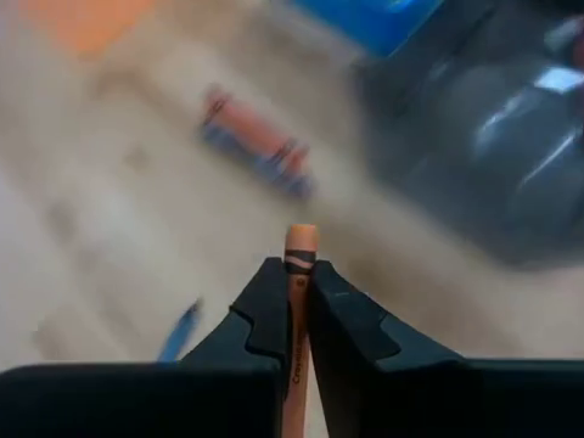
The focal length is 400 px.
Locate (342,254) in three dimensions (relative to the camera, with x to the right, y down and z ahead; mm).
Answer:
(29, 21, 233)

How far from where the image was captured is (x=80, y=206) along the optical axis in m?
0.264

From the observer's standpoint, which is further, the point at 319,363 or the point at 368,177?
the point at 368,177

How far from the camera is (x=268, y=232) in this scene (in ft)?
0.795

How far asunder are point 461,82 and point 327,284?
0.226 meters

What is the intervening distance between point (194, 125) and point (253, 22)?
10.0 cm

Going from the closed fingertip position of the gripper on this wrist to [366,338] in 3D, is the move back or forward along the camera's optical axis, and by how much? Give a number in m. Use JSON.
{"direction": "back", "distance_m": 0.043}

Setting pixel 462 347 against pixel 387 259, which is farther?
pixel 387 259

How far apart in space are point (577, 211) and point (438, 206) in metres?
0.072

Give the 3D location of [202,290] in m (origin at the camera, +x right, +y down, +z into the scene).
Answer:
(-0.054, 0.042, 0.234)

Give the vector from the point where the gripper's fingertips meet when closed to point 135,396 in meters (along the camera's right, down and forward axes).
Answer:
(-0.017, -0.002, -0.077)

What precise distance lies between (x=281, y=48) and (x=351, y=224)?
147 mm

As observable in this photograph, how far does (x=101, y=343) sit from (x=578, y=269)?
26.9 cm

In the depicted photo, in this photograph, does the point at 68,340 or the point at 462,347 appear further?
the point at 68,340

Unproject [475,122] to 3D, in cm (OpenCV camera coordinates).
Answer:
(11.4, -6.0, 25.2)

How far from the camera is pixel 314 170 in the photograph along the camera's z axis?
25.4 cm

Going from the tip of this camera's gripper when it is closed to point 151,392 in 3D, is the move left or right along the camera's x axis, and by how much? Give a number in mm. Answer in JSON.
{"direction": "left", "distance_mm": 16}

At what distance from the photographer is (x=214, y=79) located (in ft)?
0.948

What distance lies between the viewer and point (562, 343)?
20.5 cm

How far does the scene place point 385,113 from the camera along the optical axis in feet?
0.859

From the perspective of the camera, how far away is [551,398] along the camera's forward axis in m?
0.037

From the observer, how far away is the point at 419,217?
0.771ft

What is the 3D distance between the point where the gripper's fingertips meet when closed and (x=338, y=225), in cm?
13.2

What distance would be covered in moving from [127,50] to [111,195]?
0.128 m

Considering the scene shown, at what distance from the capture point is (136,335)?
0.750ft

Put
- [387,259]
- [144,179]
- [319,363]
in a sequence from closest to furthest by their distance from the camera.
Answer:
[319,363] < [387,259] < [144,179]

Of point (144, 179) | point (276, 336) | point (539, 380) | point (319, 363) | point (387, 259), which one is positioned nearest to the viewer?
point (539, 380)
